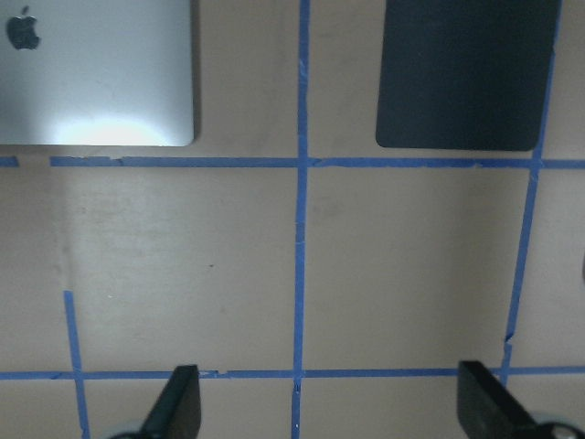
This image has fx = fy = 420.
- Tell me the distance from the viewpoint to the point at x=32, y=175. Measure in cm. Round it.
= 42
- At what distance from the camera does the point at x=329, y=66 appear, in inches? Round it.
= 16
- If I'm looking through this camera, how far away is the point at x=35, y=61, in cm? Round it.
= 39
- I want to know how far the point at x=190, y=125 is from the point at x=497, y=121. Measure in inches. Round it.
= 12
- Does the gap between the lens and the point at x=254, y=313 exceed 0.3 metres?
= yep
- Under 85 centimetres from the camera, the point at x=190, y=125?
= yep
